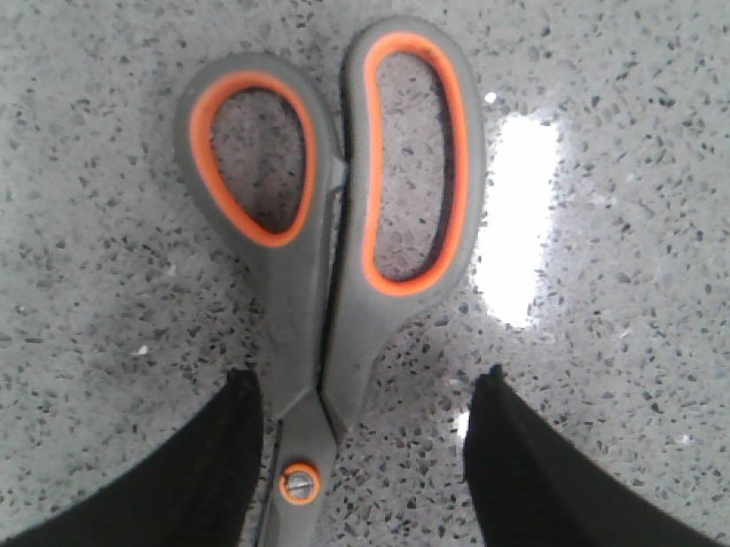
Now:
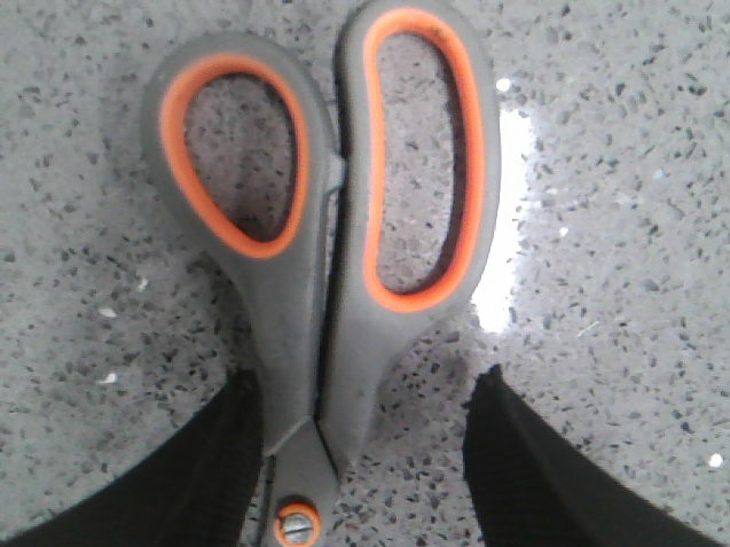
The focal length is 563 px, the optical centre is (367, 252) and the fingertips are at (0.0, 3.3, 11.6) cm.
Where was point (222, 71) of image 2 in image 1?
[244, 86]
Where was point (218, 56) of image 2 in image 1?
[240, 73]
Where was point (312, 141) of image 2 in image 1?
[318, 146]
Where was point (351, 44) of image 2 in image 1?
[354, 62]
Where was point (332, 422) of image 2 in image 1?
[332, 392]
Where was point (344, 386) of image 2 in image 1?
[343, 360]
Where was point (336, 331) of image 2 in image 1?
[337, 314]
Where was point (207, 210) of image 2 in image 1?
[228, 205]
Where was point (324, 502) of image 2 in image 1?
[324, 463]
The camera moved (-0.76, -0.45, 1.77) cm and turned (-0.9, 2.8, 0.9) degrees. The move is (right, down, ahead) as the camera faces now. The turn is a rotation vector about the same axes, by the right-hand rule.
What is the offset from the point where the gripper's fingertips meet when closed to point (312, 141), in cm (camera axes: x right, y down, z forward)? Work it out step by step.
In image 1: (318, 146)
Lens distortion: small
Corrected for the turn = (318, 146) rotated by (0.9, -2.8, -0.9) degrees = (288, 137)
Parallax in x = 288 - 312 = -24 px
Pixels from centre = 288 - 367 = -79 px
Depth = (focal length * move right - pixels from centre * move ahead) / parallax = (563 * (-0.76) - (-79) * 1.77) / (-24) = (-427.88 - (-139.83)) / (-24) = -288.05 / (-24) = 12.0 cm
Right of the camera = (x - centre x) * depth / focal length = (312 - 367) * 12.0 / 563 = -1.2 cm
Down from the camera = (y - centre y) * depth / focal length = (141 - 252) * 12.0 / 563 = -2.4 cm
Offset = (right, down, depth) - fingertips = (-1.2, -2.4, 12.0) - (0.0, 3.3, 11.6) = (-1.2, -5.7, 0.4) cm
Between the fingers? no
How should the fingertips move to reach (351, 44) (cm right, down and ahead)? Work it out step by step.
In image 1: (354, 62)
Lens distortion: small
Corrected for the turn = (354, 62) rotated by (0.9, -2.8, -0.9) degrees = (323, 52)
Parallax in x = 323 - 351 = -28 px
Pixels from centre = 323 - 367 = -44 px
Depth = (focal length * move right - pixels from centre * move ahead) / parallax = (563 * (-0.76) - (-44) * 1.77) / (-28) = (-427.88 - (-77.88)) / (-28) = -350 / (-28) = 12.5 cm
Right of the camera = (x - centre x) * depth / focal length = (351 - 367) * 12.5 / 563 = -0.4 cm
Down from the camera = (y - centre y) * depth / focal length = (44 - 252) * 12.5 / 563 = -4.6 cm
Offset = (right, down, depth) - fingertips = (-0.4, -4.6, 12.5) - (0.0, 3.3, 11.6) = (-0.4, -7.9, 0.9) cm
Between the fingers? no
